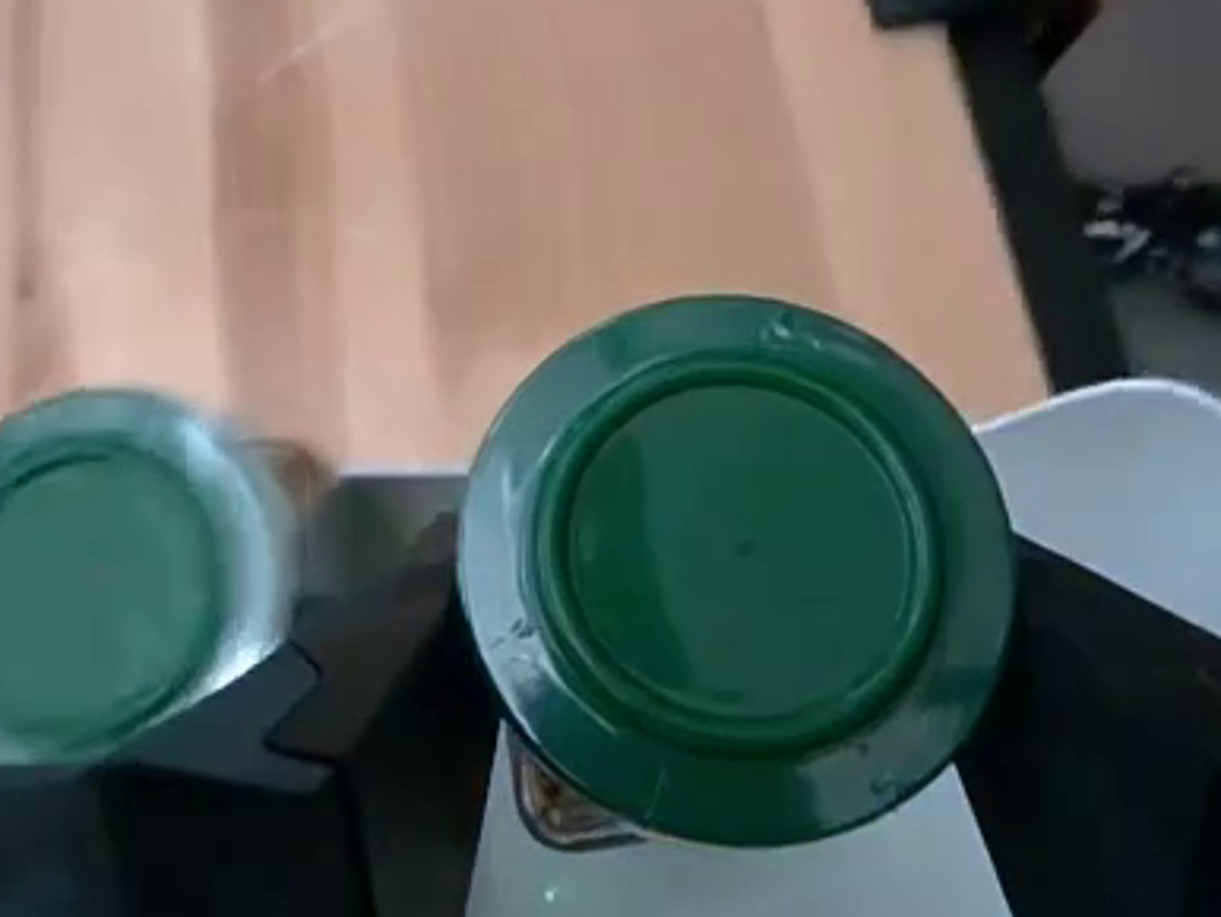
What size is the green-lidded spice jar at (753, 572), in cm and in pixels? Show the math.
Actual size: about 4.3 cm
Edges: (457, 572), (1016, 572)
Size in the image = 1016 - 457 = 559 px
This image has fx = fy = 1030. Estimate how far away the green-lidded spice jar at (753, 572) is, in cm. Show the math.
Distance from the camera = focal length * actual size / size in the image = 1030 * 4.3 / 559 = 7.9 cm
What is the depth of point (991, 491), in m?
0.080
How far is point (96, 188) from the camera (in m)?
0.242
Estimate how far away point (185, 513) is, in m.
0.107
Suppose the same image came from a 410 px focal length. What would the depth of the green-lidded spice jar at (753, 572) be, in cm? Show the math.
Distance from the camera = focal length * actual size / size in the image = 410 * 4.3 / 559 = 3.2 cm
